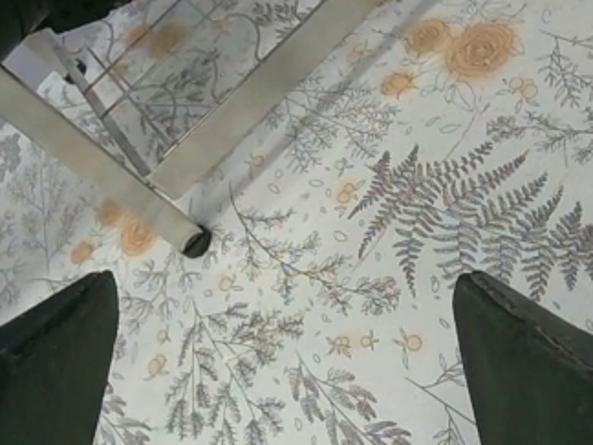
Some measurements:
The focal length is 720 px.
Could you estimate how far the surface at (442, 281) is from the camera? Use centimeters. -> 38.8 centimeters
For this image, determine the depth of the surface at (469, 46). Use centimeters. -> 44.8 centimeters
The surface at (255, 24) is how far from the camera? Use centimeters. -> 55.8 centimeters
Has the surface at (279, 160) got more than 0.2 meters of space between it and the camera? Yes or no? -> yes
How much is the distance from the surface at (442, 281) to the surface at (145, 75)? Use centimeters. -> 33.1 centimeters
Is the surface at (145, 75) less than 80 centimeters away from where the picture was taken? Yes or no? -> yes
